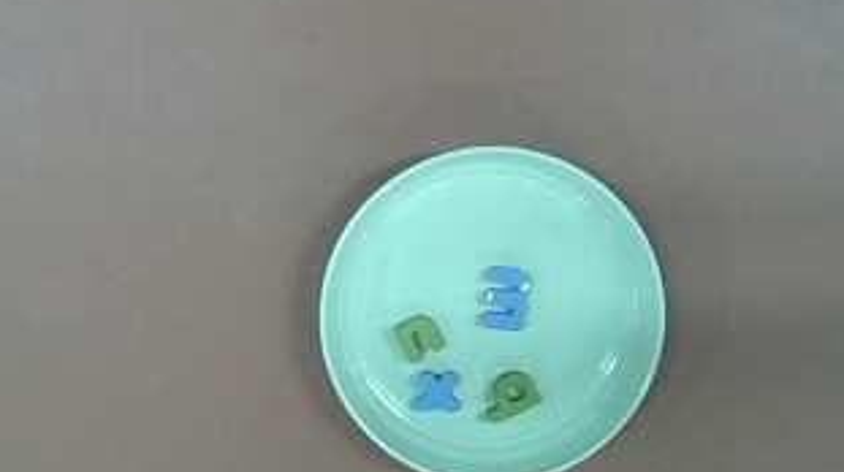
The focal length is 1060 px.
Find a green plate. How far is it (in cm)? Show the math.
Position in the image: (503, 248)
Opposite edges: (321, 316), (663, 316)
Size in the image = 663 - 321 = 342 px
Physical size: about 19.9 cm
Depth = focal length * physical size / size in the image = 1060 * 19.9 / 342 = 61.7 cm
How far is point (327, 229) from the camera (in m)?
0.634
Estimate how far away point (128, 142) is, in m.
0.631
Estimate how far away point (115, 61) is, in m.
0.628
